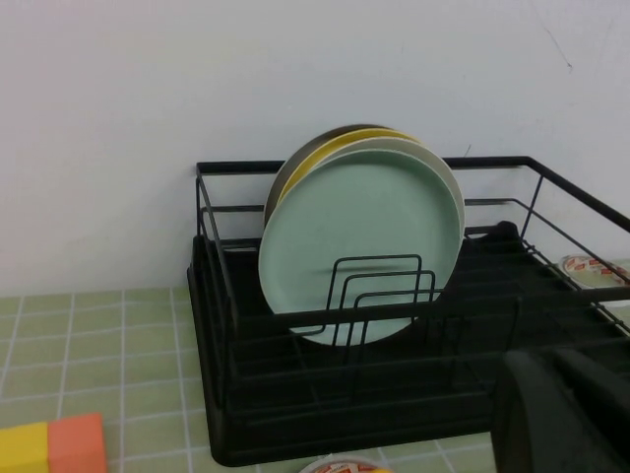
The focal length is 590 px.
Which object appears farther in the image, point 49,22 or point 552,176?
point 552,176

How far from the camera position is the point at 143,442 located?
48.4 centimetres

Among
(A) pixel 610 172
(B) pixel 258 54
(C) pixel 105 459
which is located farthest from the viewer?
(A) pixel 610 172

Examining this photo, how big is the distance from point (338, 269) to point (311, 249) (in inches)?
1.42

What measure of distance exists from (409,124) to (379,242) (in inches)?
6.31

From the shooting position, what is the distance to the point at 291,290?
57.6 cm

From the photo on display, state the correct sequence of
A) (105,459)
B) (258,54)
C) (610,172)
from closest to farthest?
(105,459) < (258,54) < (610,172)

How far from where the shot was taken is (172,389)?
0.54 m

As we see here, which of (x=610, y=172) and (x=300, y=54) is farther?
(x=610, y=172)

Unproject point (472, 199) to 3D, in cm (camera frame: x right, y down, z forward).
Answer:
(19.8, -5.6, 73.2)

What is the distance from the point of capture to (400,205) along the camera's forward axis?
575 millimetres

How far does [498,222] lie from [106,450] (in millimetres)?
527

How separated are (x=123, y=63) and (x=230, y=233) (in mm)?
219

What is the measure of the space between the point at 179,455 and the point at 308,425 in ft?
0.34

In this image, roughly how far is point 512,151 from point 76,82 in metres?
0.49

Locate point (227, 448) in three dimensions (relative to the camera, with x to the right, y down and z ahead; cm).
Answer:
(-6.5, 15.8, 46.4)

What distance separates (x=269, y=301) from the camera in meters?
0.56

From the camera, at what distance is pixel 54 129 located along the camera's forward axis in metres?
0.58

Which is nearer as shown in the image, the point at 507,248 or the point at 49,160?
the point at 49,160

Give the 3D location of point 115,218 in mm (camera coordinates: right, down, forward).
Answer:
(-210, -29, 639)

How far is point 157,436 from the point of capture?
49.2cm

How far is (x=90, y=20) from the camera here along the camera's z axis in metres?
0.54

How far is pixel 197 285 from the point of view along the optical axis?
65.7 cm
